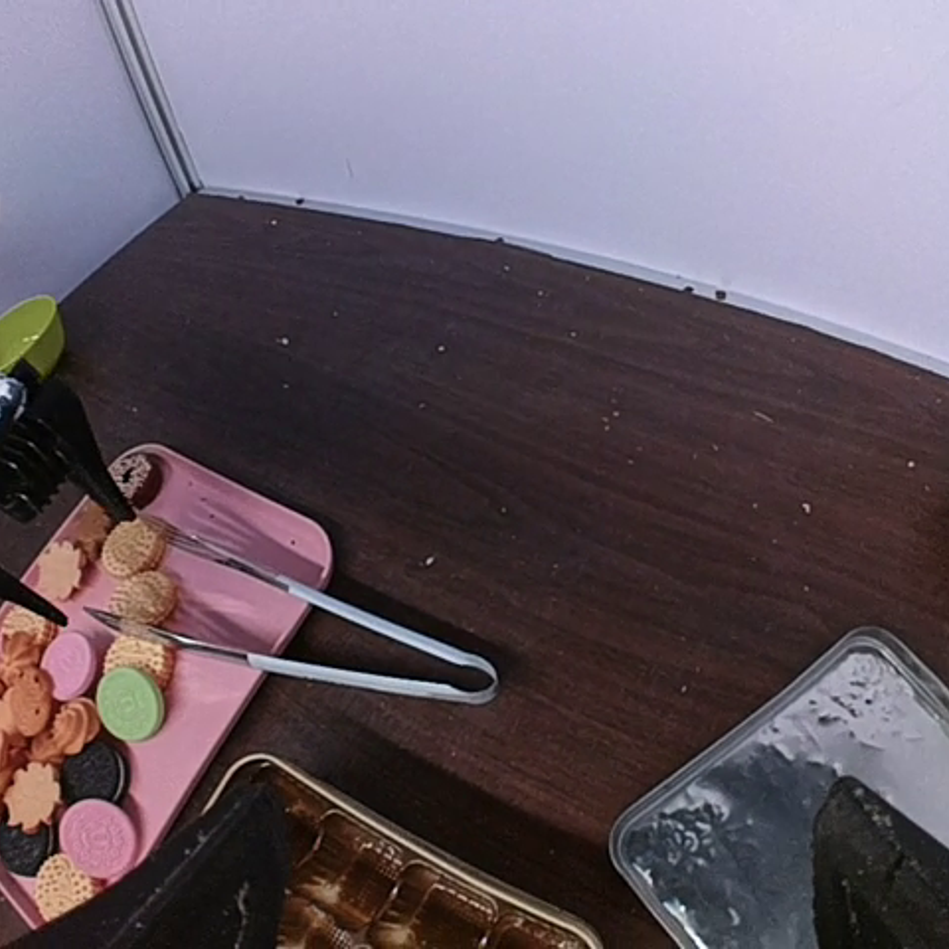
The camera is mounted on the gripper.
vertically in the picture, does the black cookie at (97, 772) go down or up to reach the tan cookie at (137, 544)? Answer: up
In the image, does the pink tray at (230, 607) appear up or down from the black cookie at (97, 772)? Answer: up
From the camera's view, does the pink tray at (230, 607) sit left or right of the gripper? Answer: left
Holding the tan cookie at (137, 544) in place, would the gripper need a rightward shift to come in line with it? Answer: nope
